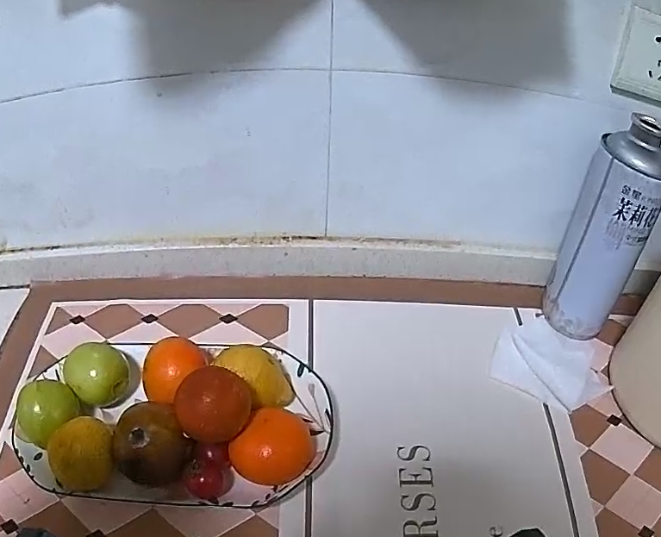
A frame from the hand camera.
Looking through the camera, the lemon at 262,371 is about 406 mm away.
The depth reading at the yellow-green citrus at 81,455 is 338 mm.
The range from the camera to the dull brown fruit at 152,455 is 343 mm.
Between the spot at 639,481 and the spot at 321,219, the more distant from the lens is the spot at 321,219.
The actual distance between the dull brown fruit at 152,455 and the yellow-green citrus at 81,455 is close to 55 mm.
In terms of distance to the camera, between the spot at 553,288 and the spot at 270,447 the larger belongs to the spot at 553,288.
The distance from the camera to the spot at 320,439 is 402 mm.
